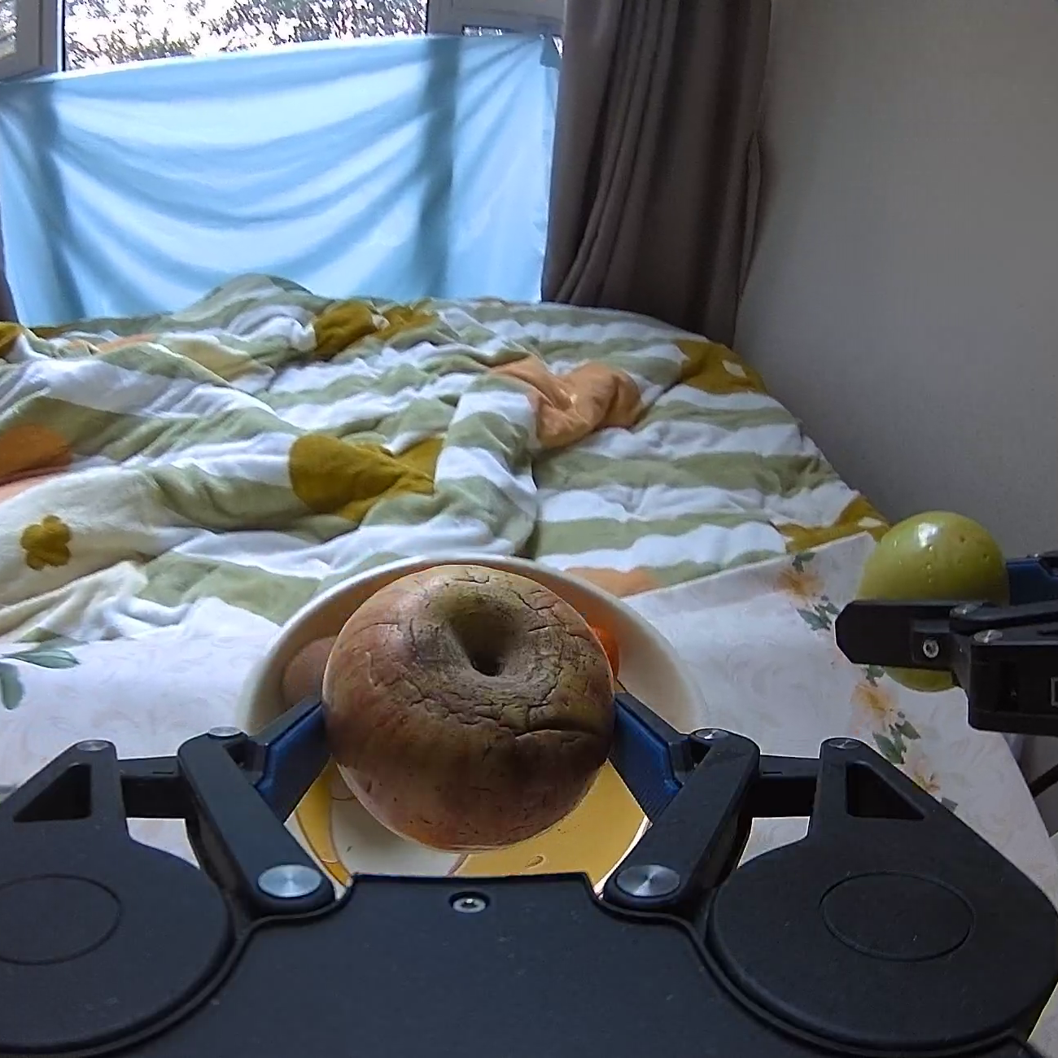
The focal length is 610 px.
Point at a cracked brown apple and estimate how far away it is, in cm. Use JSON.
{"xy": [469, 707], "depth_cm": 10.6}
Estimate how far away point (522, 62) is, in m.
0.976
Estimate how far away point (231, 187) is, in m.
1.066
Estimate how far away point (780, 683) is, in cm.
29.5
